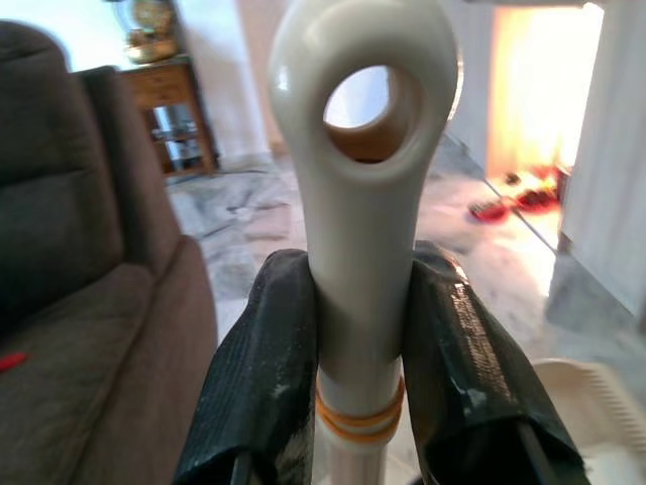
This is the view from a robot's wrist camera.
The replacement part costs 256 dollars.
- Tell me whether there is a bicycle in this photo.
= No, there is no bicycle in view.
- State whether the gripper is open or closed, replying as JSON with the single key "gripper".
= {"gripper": "closed"}
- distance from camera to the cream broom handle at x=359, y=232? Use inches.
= 2.7
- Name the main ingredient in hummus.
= Chickpeas
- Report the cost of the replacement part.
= The replacement part costs 256 dollars.
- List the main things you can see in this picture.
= Pale handle with a hole, black gripper fingers, brown-grey recliner, wooden cabinet, marble-look floor, red items by a doorway
